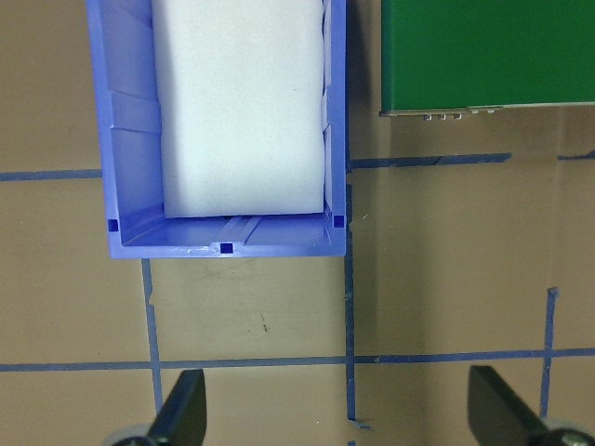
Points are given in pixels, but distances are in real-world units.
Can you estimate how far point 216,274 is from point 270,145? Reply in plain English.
That's roughly 17.0 centimetres.
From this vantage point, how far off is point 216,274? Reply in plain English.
About 51.2 centimetres.
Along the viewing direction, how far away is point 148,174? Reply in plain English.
Close to 42.2 centimetres.
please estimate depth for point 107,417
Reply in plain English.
55.1 centimetres.
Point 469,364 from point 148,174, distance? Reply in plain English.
About 43.0 centimetres.
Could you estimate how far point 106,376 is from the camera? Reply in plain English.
Estimated at 54.0 centimetres.
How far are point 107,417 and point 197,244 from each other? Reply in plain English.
Approximately 33.6 centimetres.
